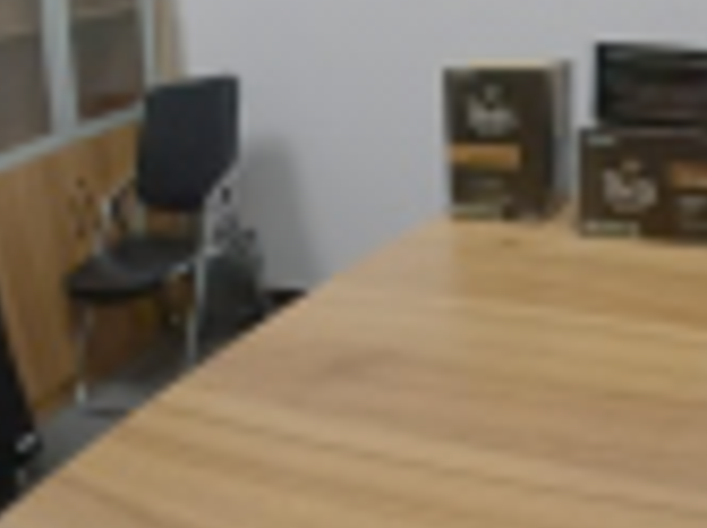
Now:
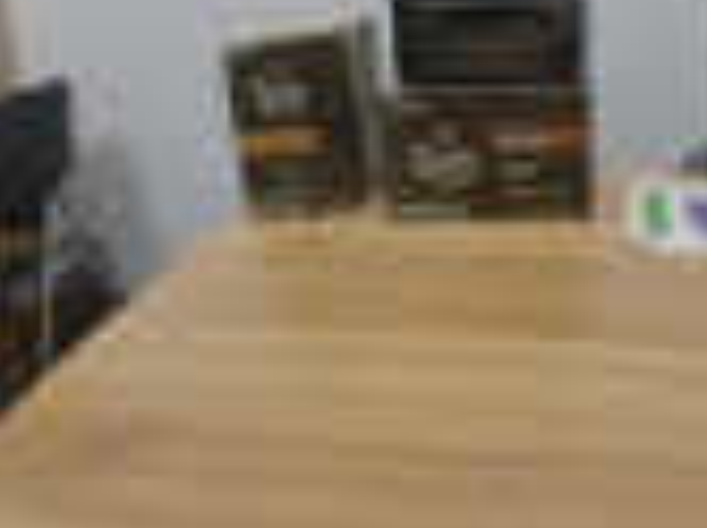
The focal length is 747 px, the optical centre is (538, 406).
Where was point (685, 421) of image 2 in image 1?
out of view
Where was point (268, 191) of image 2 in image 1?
[471, 196]
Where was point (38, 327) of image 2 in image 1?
[185, 305]
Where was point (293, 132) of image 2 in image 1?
[500, 147]
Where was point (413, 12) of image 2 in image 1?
[612, 61]
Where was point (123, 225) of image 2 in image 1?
[277, 224]
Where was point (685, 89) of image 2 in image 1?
out of view
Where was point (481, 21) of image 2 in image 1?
[668, 75]
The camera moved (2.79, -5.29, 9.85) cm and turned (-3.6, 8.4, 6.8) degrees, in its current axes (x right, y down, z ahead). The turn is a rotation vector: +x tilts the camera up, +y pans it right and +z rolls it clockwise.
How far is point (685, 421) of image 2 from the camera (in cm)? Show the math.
Same point in image 1: out of view, so can't triangulate
Estimated depth ≈ 32.1 cm
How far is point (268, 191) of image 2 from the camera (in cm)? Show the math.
Same point in image 1: (471, 196)
Lens distortion: too large to triangulate
Estimated depth ≈ 54.1 cm
